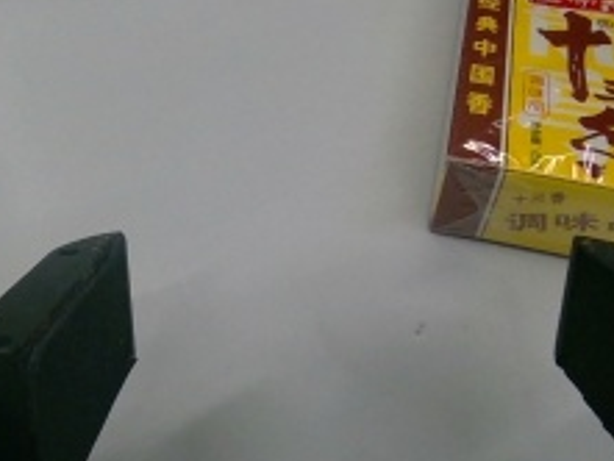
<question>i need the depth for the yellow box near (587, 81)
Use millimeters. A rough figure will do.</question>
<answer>141 mm</answer>
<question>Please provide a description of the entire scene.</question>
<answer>A pale, mostly bare surface fills the view, and a shiny-wrapped yellow and dark red box bearing Chinese characters is partly visible at the upper right. Two dark gripper fingers extend into view from the lower left and lower right, with nothing held between them.</answer>
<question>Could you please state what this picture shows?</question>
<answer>The picture shows part of a yellow and dark red box with Chinese writing on a plain pale surface, with two dark gripper fingers at the lower edges.</answer>
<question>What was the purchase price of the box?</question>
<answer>The photo does not show its price.</answer>
